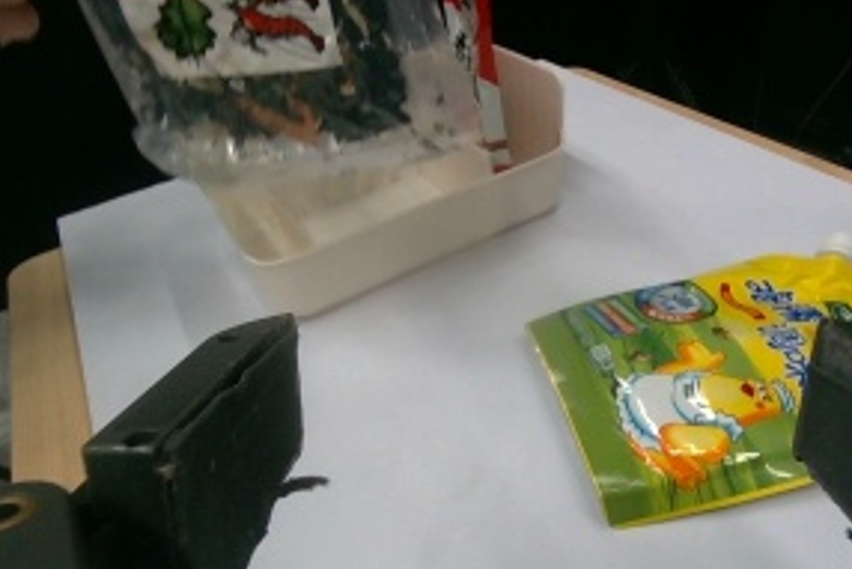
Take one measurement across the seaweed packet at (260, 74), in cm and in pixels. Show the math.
Actual span ≈ 16.0 cm
Edges: (117, 74), (463, 74)
Span in pixels = 463 - 117 = 346 px
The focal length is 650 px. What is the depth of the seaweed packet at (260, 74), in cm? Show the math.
Depth = focal length × actual span / span in pixels = 650 × 16.0 / 346 = 30.1 cm
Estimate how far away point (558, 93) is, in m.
0.429
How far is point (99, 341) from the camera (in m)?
0.415
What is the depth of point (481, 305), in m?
0.396
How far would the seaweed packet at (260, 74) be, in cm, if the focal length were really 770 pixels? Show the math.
Depth = focal length × actual span / span in pixels = 770 × 16.0 / 346 = 35.6 cm
